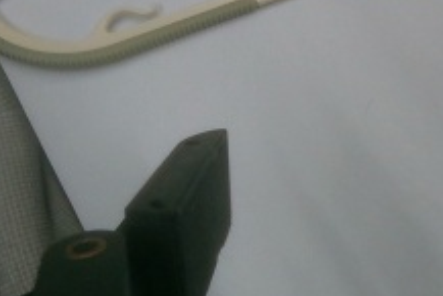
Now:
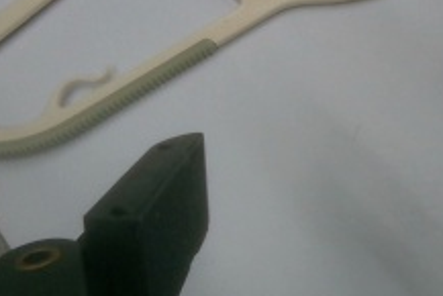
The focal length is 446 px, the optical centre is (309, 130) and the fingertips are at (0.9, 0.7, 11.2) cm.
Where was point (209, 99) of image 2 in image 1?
[241, 51]
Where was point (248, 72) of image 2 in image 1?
[281, 34]
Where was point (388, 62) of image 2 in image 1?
[407, 50]
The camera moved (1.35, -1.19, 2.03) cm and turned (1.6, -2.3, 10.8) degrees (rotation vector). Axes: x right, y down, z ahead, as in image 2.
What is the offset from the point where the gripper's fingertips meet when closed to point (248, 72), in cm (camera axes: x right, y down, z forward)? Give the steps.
In image 1: (281, 34)
Lens distortion: small
Without the rotation = (281, 34) rotated by (-1.6, 2.3, -10.8) degrees = (283, 52)
Shift in x = 283 - 248 = 35 px
Pixels from centre = 283 - 309 = -26 px
Depth = (focal length · move right - pixels from centre · move ahead) / shift = (446 · 1.35 - (-26) · 2.03) / 35 = (602.1 - (-52.78)) / 35 = 654.88 / 35 = 18.7 cm
Right of the camera = (x - centre x) · depth / focal length = (248 - 309) · 18.7 / 446 = -2.6 cm
Down from the camera = (y - centre y) · depth / focal length = (72 - 130) · 18.7 / 446 = -2.4 cm
From the fingertips = (right, down, depth) - fingertips = (-2.6, -2.4, 18.7) - (0.9, 0.7, 11.2) = (-3.5, -3.1, 7.5) cm
Between the fingers? no
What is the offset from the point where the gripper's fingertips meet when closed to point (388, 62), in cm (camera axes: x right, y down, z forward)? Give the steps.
In image 1: (407, 50)
Lens distortion: small
Without the rotation = (407, 50) rotated by (-1.6, 2.3, -10.8) degrees = (410, 43)
Shift in x = 410 - 388 = 22 px
Pixels from centre = 410 - 309 = 101 px
Depth = (focal length · move right - pixels from centre · move ahead) / shift = (446 · 1.35 - 101 · 2.03) / 22 = (602.1 - 205.03) / 22 = 397.07 / 22 = 18.0 cm
Right of the camera = (x - centre x) · depth / focal length = (388 - 309) · 18.0 / 446 = 3.2 cm
Down from the camera = (y - centre y) · depth / focal length = (62 - 130) · 18.0 / 446 = -2.7 cm
From the fingertips = (right, down, depth) - fingertips = (3.2, -2.7, 18.0) - (0.9, 0.7, 11.2) = (2.3, -3.4, 6.8) cm
Between the fingers? no
